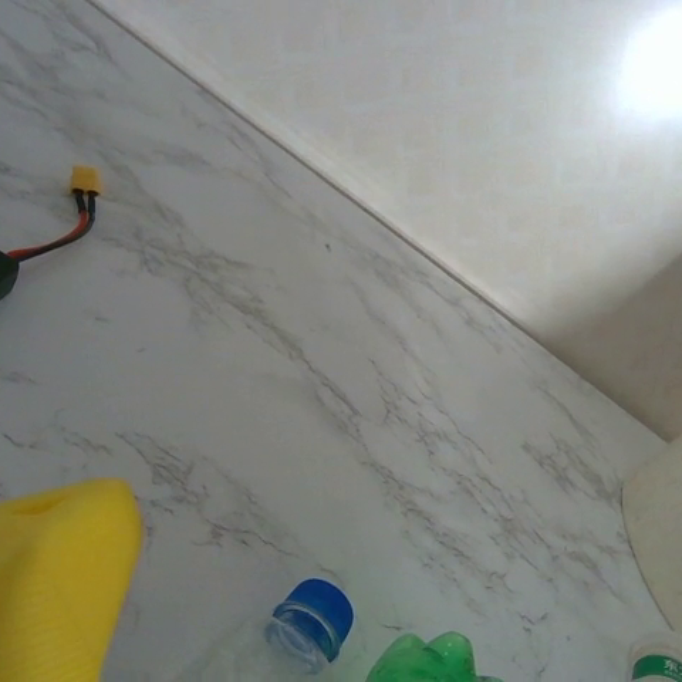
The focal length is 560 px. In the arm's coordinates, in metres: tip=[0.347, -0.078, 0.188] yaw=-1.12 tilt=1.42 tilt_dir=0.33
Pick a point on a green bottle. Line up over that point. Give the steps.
Green bottle: pixel (444, 659)
Spot straight below the gripper: below the image
Offset right in the image ~ 0.115 m
Offset up in the image ~ 0.035 m
Image right, in the arm's axes = (cos(yaw), sin(yaw)) = (cos(-1.12), sin(-1.12)) = (0.436, -0.900)
Image up, in the arm's axes = (-sin(yaw), cos(yaw)) = (0.900, 0.436)
Move = offset right * image right + offset up * image up = 0.115 * (0.436, -0.900) + 0.035 * (0.900, 0.436) = (0.082, -0.088) m
Target = tip + move = (0.347, -0.078) + (0.082, -0.088) = (0.429, -0.166) m
Distance to move = sqrt(0.082**2 + (-0.088)**2) = 0.120 m
Lined up before the move (within 0.02 m)? 0.120 >= 0.02, so no
